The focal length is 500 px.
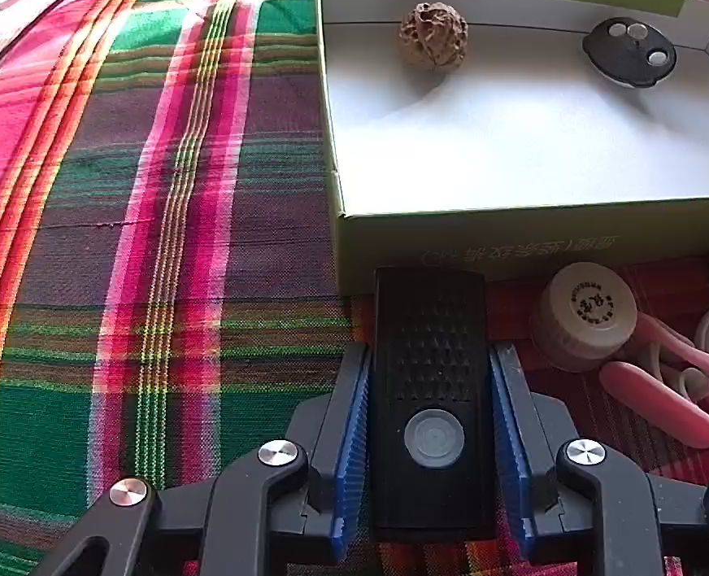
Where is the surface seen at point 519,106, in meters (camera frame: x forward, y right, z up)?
(0.187, 0.067, 0.074)

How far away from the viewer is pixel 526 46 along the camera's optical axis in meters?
0.21

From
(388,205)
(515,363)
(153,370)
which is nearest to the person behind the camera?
(515,363)

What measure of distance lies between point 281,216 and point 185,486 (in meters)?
0.10

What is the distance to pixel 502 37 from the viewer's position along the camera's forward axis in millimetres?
212

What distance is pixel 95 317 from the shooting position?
139mm

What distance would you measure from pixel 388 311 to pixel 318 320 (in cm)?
2.8

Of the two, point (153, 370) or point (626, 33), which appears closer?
point (153, 370)

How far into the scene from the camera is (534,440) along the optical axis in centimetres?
8.0

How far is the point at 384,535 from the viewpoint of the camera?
0.10 metres

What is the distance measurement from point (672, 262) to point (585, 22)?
145 mm

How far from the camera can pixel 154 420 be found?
0.12 m

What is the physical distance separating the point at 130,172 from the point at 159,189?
0.02 meters

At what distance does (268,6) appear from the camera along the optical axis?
222 mm

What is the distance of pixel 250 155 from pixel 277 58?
60 millimetres

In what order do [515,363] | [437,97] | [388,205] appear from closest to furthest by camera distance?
1. [515,363]
2. [388,205]
3. [437,97]

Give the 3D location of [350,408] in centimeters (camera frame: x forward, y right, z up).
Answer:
(9.4, -0.1, -2.3)

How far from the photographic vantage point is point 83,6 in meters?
0.23

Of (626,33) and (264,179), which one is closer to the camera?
(264,179)

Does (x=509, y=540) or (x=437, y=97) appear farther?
(x=437, y=97)

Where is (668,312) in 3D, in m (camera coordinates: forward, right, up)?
(0.141, 0.102, -0.011)

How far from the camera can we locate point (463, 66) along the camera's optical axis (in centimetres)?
19.9
